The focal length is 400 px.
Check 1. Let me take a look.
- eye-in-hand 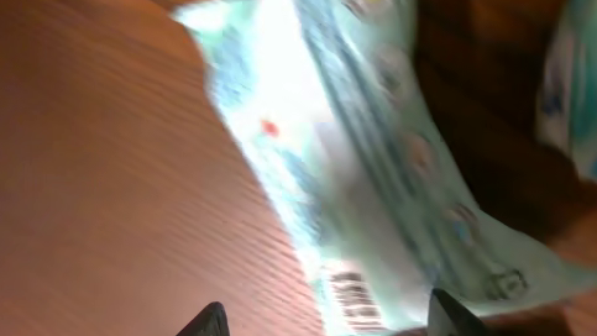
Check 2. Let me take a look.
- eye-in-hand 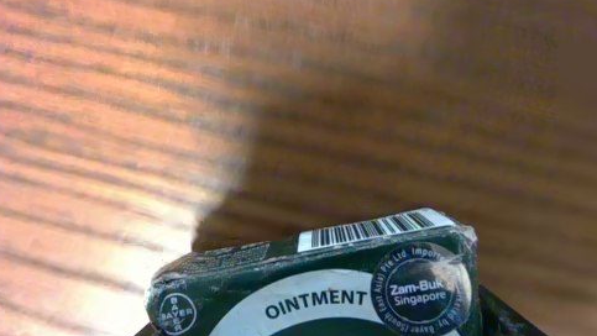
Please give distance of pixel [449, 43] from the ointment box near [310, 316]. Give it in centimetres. 6.6 cm.
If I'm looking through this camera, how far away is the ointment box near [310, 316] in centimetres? 6.8 cm.
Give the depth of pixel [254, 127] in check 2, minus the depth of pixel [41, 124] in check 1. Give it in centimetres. -8.5 cm.
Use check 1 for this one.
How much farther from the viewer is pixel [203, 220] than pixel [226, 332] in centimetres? 6.3 cm.
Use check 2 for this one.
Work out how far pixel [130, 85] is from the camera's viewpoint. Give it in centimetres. 9.8 cm.
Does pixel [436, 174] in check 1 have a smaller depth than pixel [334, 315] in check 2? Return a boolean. False
